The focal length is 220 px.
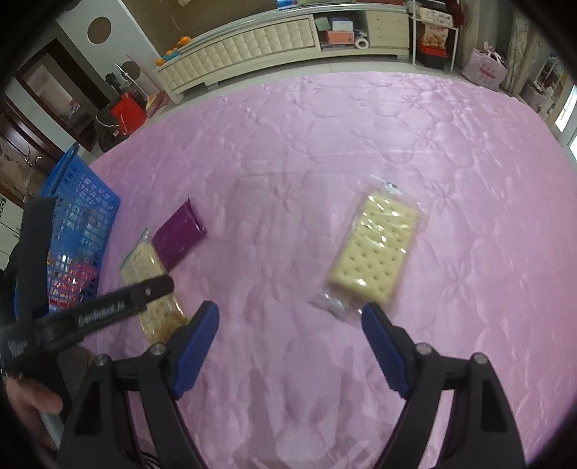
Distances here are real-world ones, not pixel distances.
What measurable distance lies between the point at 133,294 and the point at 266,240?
11.8 centimetres

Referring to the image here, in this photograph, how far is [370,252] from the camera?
15.5cm

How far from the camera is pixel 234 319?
17.6 centimetres

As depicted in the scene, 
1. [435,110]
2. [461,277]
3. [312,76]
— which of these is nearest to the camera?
[461,277]

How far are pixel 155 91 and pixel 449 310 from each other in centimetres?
223.6

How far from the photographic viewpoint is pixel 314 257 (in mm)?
177

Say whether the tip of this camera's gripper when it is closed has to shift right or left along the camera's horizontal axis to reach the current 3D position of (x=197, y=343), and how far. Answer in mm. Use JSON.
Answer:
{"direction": "left", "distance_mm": 41}

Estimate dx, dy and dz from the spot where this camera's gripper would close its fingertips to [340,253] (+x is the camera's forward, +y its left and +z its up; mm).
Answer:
(34, -37, 30)

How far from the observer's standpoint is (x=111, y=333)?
0.205 m

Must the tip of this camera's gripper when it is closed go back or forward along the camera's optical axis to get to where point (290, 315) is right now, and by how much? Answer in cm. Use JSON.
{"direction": "forward", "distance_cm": 3.7}

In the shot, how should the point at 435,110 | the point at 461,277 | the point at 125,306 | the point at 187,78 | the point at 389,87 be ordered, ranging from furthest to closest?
1. the point at 187,78
2. the point at 389,87
3. the point at 435,110
4. the point at 461,277
5. the point at 125,306

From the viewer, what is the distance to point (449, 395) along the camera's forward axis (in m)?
0.110

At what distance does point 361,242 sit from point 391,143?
4.74 inches

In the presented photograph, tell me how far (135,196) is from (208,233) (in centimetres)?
18.2

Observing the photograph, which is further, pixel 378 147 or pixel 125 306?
pixel 378 147

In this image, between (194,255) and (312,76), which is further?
(312,76)

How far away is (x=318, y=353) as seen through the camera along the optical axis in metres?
0.151

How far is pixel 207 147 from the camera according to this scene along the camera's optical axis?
0.261 meters

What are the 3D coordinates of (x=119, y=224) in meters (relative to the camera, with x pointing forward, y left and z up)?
(0.266, 0.265, 0.030)

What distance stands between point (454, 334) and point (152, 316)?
26.2cm

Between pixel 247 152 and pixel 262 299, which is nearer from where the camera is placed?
pixel 262 299

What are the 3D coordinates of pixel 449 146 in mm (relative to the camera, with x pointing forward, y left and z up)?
(178, -174, 107)

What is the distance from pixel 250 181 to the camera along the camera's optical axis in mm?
220

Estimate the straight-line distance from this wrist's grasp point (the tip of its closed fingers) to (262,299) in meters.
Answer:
0.053

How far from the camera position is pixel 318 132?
221 mm

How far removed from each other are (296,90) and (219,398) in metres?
0.381

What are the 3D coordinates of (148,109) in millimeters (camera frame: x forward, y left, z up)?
(1284, 1179, 1112)
